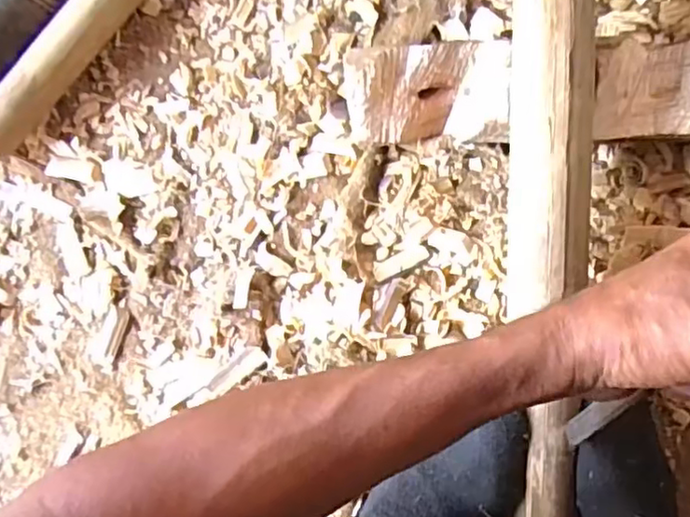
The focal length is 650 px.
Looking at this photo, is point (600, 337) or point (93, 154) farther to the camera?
point (93, 154)

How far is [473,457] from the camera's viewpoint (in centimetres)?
43.8

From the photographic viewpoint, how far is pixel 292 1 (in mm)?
546

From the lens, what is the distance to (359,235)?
52.0 cm

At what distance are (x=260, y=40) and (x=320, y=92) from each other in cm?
6.9

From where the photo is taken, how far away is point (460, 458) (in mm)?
444

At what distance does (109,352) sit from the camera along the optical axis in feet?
1.888

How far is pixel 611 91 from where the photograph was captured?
43.9 cm

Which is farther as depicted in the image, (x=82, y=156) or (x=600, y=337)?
(x=82, y=156)

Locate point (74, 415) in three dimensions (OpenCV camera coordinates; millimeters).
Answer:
(-228, 135, 583)

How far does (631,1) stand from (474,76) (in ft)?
0.448

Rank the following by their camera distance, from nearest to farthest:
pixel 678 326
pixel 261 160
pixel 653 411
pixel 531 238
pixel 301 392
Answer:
pixel 678 326
pixel 301 392
pixel 531 238
pixel 653 411
pixel 261 160

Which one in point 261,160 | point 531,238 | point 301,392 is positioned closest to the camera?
point 301,392

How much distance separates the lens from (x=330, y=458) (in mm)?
282

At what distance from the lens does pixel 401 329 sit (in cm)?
51.6

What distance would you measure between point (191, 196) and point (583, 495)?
384 mm

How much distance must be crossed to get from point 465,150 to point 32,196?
37.3 cm

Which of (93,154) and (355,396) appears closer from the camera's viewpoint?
(355,396)

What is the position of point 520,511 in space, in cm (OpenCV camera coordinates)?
(12.5, 17.9, 44.3)

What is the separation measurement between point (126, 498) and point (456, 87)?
0.363 meters

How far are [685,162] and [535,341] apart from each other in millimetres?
266

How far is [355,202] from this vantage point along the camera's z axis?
0.517 m

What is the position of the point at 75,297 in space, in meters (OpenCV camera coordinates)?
(-0.226, 0.034, 0.583)
